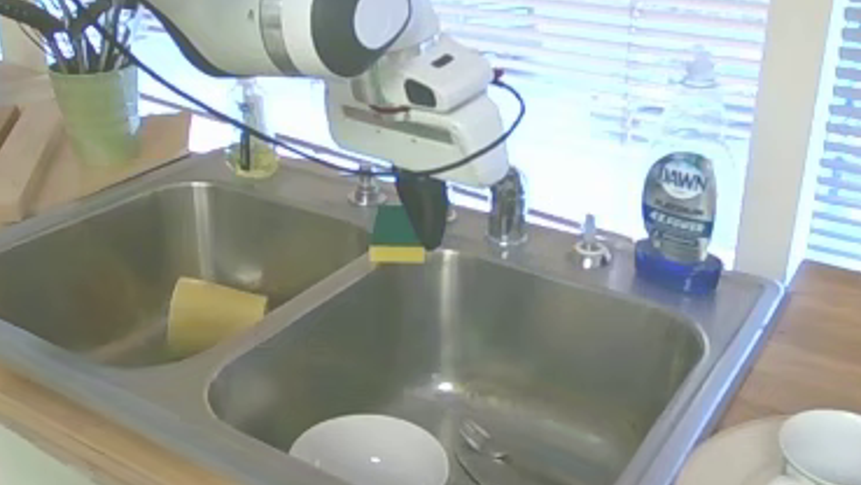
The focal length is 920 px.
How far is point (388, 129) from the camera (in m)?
0.82
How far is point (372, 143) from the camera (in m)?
0.85
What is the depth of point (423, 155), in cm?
80.0
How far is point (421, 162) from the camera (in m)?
0.81
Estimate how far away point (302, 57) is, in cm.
65.9
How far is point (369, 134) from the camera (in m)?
0.84
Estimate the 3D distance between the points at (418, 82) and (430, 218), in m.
0.16
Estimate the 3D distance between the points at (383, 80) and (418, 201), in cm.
14.4
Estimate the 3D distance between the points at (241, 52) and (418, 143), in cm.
18.3
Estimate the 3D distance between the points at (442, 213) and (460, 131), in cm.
14.4
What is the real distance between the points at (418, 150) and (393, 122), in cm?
3.6
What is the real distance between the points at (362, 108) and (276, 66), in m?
0.16
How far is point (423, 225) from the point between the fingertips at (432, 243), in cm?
3.2
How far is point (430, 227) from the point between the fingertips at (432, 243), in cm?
3.4
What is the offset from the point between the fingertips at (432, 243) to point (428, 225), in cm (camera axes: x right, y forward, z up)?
-0.5, -3.1, 1.8
